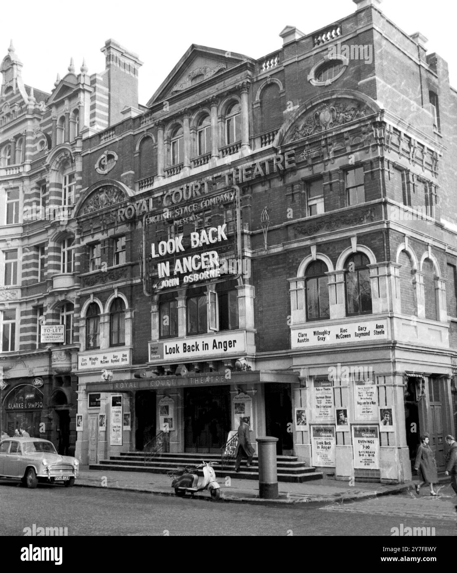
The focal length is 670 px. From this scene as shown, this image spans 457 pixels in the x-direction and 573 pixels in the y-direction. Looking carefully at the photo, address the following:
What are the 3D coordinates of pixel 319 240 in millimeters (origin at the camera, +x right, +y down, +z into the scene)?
(3254, -1653, 24078)

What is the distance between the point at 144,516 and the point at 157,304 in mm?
15728

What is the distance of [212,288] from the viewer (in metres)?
27.2

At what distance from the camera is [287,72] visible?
26.3 metres

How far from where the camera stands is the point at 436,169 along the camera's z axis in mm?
25797

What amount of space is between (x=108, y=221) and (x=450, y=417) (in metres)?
18.0

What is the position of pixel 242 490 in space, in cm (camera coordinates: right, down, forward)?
(40, 596, 1959)

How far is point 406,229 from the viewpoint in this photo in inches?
916

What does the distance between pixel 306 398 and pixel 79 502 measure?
30.5ft

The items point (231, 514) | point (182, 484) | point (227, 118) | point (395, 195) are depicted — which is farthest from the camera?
point (227, 118)

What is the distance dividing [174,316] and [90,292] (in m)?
5.91

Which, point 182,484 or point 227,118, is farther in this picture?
point 227,118

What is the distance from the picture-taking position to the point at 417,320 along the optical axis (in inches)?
907

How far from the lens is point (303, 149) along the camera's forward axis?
25062 mm

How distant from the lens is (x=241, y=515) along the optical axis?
1492cm

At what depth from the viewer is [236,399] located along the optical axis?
84.9ft

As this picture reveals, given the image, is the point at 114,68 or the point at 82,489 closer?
the point at 82,489

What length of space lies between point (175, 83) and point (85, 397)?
50.6ft

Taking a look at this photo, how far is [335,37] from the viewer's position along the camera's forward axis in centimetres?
2486

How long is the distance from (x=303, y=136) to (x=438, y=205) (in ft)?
19.4

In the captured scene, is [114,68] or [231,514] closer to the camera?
[231,514]

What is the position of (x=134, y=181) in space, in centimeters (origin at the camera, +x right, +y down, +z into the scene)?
(-450, -499, 3197)

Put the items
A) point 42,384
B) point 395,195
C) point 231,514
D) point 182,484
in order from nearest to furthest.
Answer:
point 231,514 → point 182,484 → point 395,195 → point 42,384
